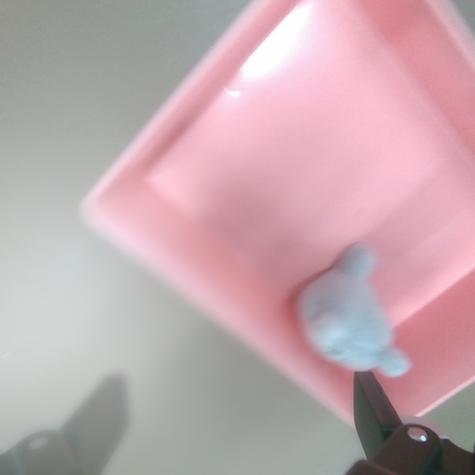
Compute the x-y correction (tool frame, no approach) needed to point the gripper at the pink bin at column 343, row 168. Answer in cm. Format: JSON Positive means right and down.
{"right_cm": 8, "down_cm": -10}
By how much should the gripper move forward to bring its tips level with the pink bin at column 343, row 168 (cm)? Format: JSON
{"answer_cm": 19}
